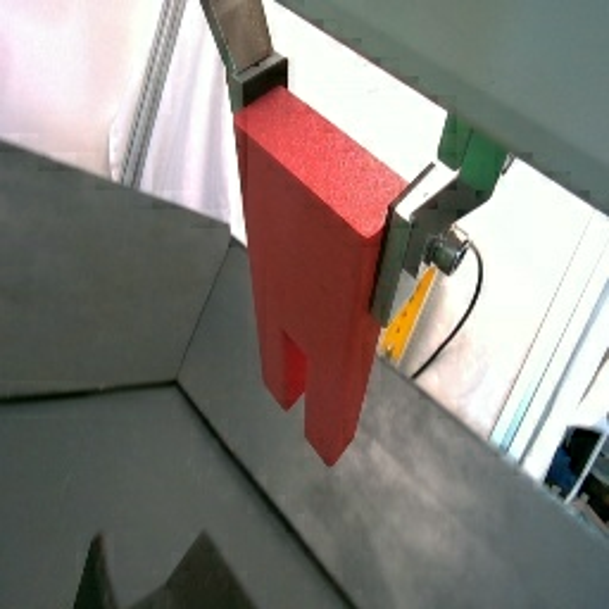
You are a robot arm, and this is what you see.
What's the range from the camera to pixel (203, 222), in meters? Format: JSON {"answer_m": 0.611}
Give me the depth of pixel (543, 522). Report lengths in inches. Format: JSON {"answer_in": 15.0}
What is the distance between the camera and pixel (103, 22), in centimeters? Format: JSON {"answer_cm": 88.1}
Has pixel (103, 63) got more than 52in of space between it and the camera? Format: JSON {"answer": false}
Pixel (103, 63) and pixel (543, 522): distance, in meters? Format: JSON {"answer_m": 1.089}
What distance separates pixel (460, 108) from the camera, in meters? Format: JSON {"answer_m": 0.067}
